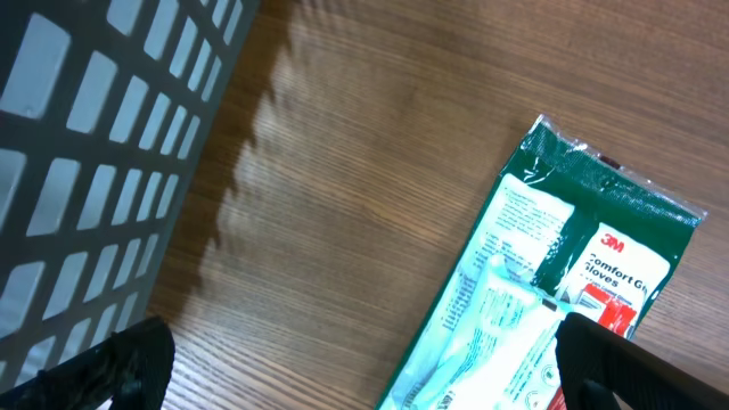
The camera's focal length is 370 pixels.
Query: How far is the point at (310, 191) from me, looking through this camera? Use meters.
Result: 0.266m
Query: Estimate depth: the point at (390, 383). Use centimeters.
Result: 26.2cm
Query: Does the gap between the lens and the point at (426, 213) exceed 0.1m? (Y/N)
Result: Y
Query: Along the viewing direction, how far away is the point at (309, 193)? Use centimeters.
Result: 26.6cm
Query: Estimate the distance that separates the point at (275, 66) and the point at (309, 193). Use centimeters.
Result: 9.5cm
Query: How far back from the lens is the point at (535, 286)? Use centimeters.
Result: 25.2cm
